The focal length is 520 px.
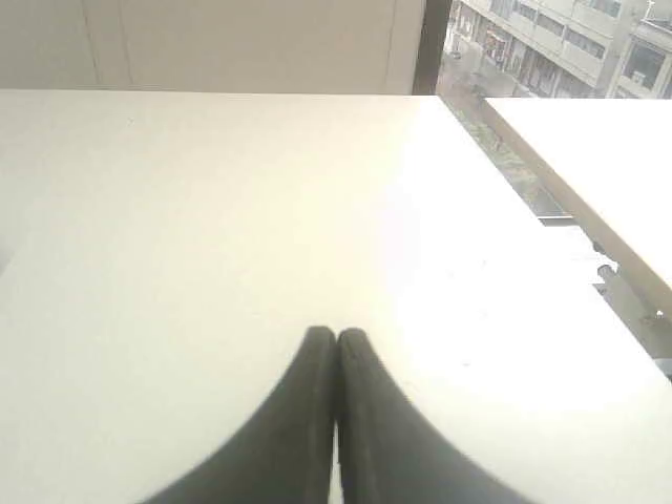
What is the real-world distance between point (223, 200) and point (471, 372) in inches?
10.49

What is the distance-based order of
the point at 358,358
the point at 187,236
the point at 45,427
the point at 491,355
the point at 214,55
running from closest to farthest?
the point at 358,358 < the point at 45,427 < the point at 491,355 < the point at 187,236 < the point at 214,55

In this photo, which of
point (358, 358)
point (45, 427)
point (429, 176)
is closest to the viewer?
point (358, 358)

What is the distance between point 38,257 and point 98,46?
20.53 inches

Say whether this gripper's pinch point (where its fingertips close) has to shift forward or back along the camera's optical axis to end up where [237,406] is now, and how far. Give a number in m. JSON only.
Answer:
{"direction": "forward", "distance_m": 0.171}

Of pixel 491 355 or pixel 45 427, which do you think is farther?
pixel 491 355

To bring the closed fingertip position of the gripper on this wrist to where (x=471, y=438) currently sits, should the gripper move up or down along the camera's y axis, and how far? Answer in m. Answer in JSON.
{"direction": "down", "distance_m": 0.083}

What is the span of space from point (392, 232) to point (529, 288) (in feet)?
0.388

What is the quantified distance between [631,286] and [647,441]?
0.202m

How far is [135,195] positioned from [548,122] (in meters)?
0.535

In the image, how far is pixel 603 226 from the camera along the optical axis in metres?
0.497

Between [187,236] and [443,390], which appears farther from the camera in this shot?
[187,236]

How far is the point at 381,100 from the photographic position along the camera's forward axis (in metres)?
0.709

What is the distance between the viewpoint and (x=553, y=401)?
0.305 metres

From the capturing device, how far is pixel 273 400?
0.084 metres

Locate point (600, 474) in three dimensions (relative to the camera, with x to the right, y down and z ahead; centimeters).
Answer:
(13.6, 12.8, 26.8)

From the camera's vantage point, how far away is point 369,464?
0.067 m

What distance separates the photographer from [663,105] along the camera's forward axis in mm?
776

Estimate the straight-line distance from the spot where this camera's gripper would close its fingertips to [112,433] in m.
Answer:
0.208

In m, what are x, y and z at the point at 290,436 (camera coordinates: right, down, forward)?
(-0.006, 0.030, 0.074)

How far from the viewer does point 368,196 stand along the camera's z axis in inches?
19.38

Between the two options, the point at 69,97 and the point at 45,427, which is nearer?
the point at 45,427

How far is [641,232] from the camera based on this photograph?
1.582ft

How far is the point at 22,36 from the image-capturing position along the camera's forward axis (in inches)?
30.43

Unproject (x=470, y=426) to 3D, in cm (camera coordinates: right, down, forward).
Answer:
(7.6, 11.1, 28.8)

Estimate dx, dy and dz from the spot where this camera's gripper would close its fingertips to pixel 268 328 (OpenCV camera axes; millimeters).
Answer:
(-43, 36, 222)

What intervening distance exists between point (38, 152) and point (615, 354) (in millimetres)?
542
